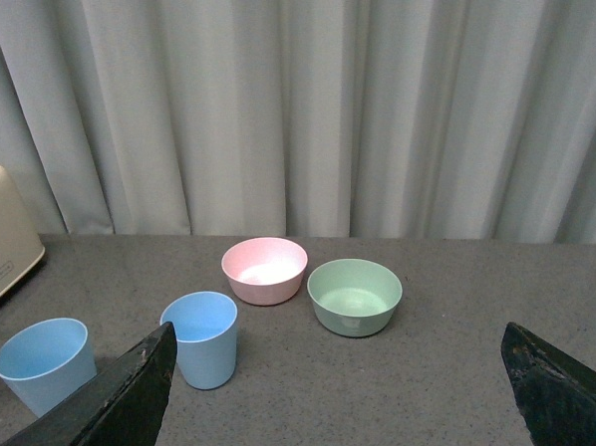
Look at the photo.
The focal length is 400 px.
What's the forward offset of the cup at pixel (x=203, y=316) from the fingertips along the tool axis?
(1) 87.1 cm
(2) 48.4 cm
(3) 26.8 cm
=> 3
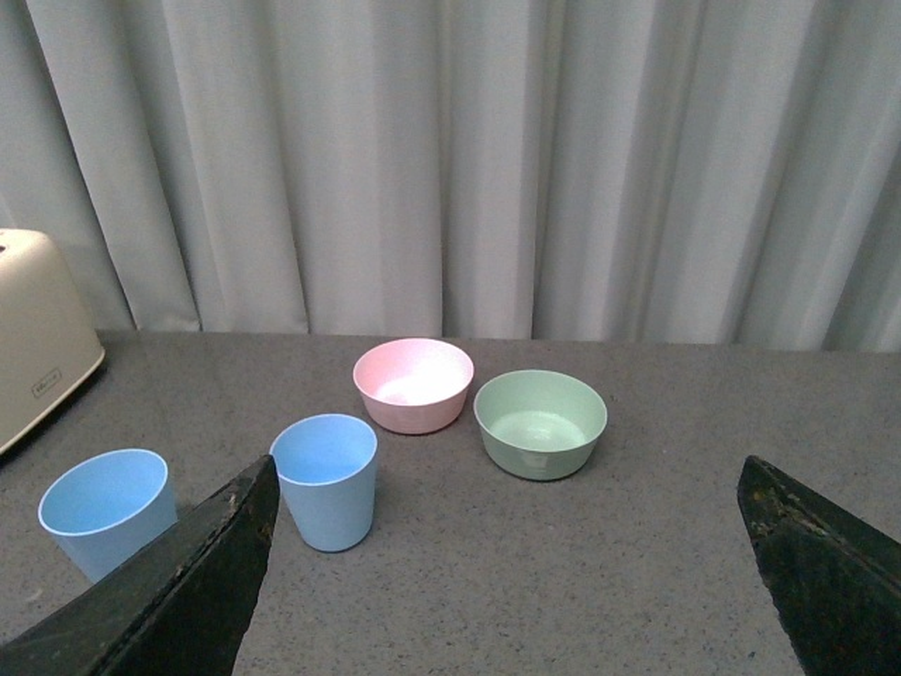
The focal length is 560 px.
What's the forward offset of the cup at pixel (x=324, y=454) from the fingertips along the tool axis?
(1) 26.7 cm
(2) 55.7 cm
=> 1
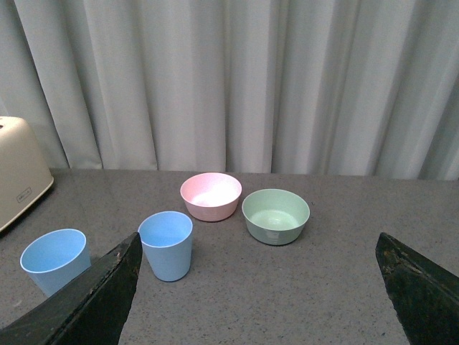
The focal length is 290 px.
What's the forward offset of the cup at pixel (x=166, y=231) from the fingertips along the tool axis?
(1) 26.8 cm
(2) 61.9 cm
(3) 40.8 cm
(4) 17.7 cm
=> 1
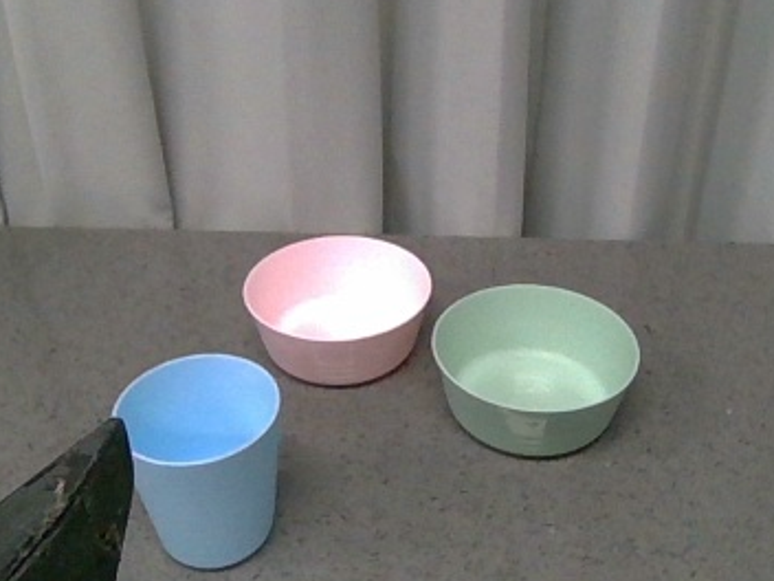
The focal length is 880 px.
What's the forward offset of the cup at pixel (x=203, y=412) from the fingertips along the tool axis?
(1) 40.3 cm
(2) 26.8 cm
=> 2
